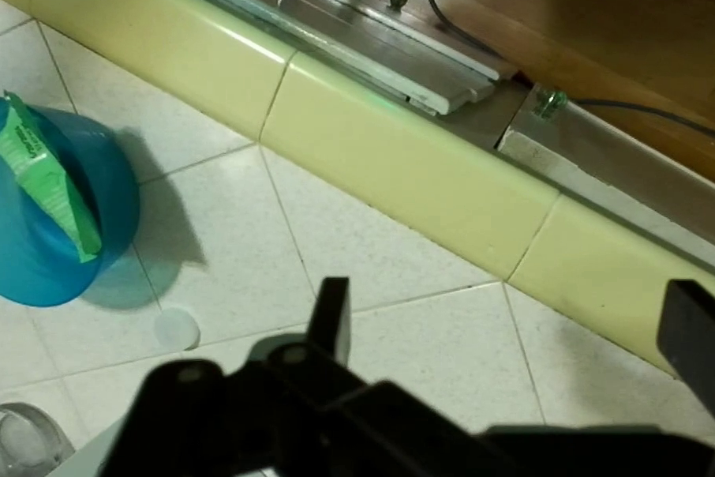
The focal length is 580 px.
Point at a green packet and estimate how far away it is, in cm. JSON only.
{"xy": [40, 174], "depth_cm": 29.3}
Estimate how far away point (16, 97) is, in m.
0.280
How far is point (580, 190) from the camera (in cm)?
38.0
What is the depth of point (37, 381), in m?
0.422
